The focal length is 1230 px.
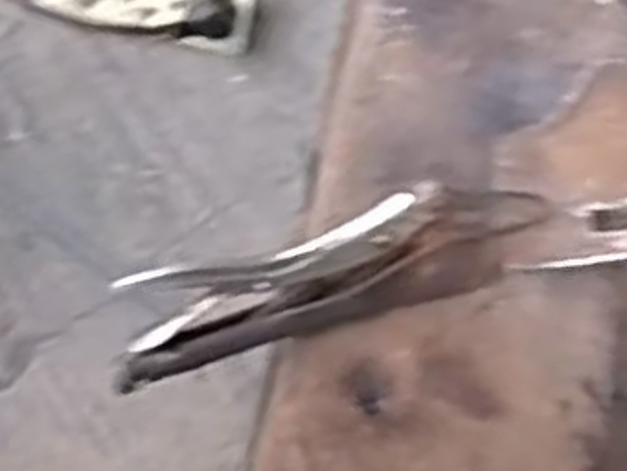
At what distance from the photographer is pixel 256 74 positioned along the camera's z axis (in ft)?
2.70

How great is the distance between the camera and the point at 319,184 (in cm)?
64.7

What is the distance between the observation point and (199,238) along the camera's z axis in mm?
770

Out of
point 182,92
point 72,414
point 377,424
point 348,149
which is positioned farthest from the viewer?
point 182,92

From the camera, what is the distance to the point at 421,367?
58.5cm

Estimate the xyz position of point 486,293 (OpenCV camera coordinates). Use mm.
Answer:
(85, 28, 612)

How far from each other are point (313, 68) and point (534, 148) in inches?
9.80

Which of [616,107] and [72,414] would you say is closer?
[616,107]

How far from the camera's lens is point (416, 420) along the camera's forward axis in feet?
1.90

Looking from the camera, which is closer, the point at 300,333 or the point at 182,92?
the point at 300,333

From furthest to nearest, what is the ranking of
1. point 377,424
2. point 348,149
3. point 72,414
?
point 72,414 > point 348,149 > point 377,424

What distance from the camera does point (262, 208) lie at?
2.527 ft

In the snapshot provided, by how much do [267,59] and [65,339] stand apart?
0.24 metres

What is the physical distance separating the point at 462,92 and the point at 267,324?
6.77 inches

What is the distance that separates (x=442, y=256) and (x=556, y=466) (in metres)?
0.11

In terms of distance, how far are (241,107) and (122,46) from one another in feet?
0.29

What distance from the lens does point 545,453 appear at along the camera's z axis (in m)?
0.58

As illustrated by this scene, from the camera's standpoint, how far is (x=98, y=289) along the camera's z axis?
74.8 cm

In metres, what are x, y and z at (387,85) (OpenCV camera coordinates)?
(0.038, -0.079, 0.646)

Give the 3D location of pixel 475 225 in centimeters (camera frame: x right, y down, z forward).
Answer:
(7.4, -0.5, 57.2)

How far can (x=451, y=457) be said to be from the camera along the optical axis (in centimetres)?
57.4

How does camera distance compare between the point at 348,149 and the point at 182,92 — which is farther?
the point at 182,92

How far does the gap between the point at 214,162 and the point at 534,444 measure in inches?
11.59
